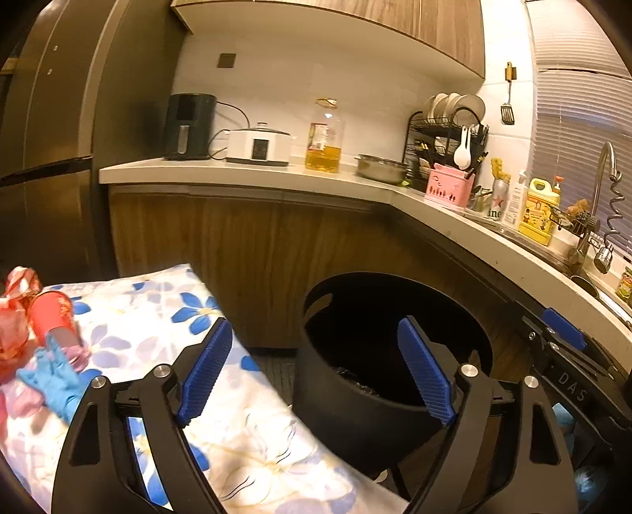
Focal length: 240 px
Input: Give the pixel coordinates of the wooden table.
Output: Not in the image.
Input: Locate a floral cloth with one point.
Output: <150, 316>
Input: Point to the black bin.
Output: <355, 411>
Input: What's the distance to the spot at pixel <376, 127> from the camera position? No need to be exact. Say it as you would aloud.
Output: One hundred eighteen centimetres.
